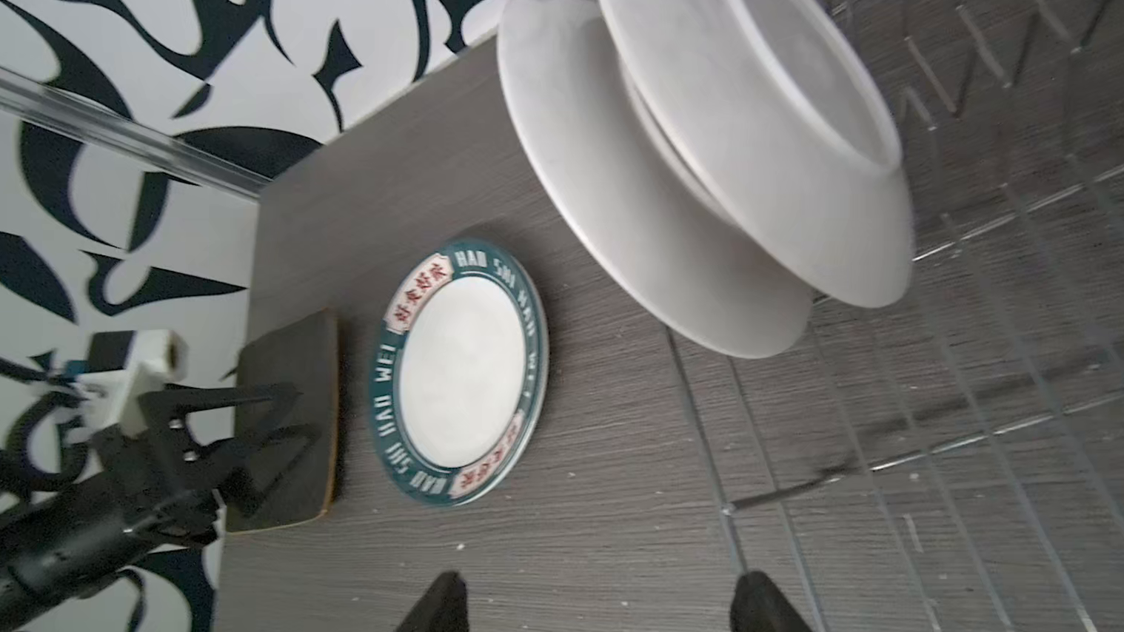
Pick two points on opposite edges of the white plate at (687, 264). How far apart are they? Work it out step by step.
True size ≈ 16.8 cm
Edge pixels: (508, 3), (759, 356)
Apparent size = √((759 − 508)² + (356 − 3)²) = 433 px
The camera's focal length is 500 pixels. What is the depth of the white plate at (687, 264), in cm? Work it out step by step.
Depth = focal length × true size ÷ apparent size = 500 × 16.8 ÷ 433 = 19.4 cm
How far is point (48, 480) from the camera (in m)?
0.315
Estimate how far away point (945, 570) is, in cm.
23.4
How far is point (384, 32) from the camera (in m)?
0.540
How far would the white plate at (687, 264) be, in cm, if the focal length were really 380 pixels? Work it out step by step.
Depth = focal length × true size ÷ apparent size = 380 × 16.8 ÷ 433 = 14.7 cm
